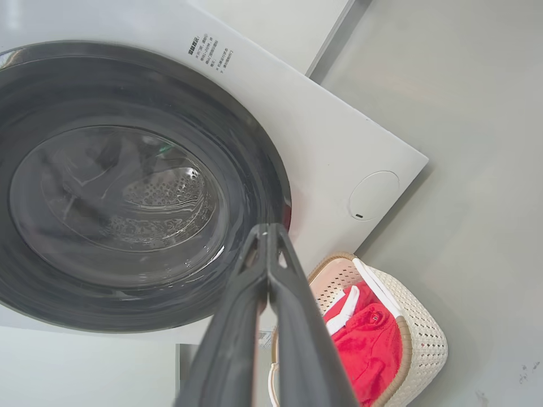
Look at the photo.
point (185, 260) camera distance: 0.52 m.
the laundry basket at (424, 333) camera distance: 0.37 m.
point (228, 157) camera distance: 0.42 m.
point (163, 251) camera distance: 0.52 m.
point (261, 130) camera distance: 0.39 m.
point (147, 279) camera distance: 0.52 m.
